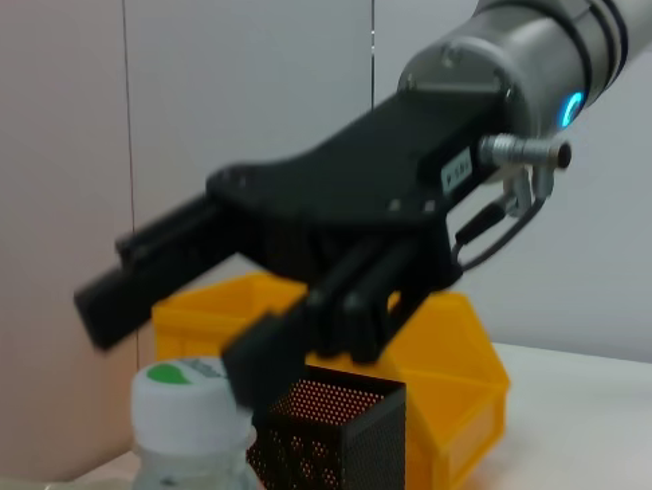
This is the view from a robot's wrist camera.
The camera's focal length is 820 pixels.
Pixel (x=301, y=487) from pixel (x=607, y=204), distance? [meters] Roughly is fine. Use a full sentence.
The actual distance between pixel (x=301, y=487) and pixel (x=607, y=204) is close to 0.59 m.

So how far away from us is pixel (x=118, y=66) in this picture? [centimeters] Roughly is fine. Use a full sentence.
The depth of pixel (x=118, y=66) is 59 cm.

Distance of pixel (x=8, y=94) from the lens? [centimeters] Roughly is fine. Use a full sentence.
The camera is separated from pixel (x=8, y=94) by 51 cm.

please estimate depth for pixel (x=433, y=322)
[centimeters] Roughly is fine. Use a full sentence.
Measured from the camera, pixel (x=433, y=322) is 59 cm away.

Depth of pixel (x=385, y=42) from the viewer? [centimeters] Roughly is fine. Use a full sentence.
Pixel (x=385, y=42) has a depth from the camera of 94 cm.

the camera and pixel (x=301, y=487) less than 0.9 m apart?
yes

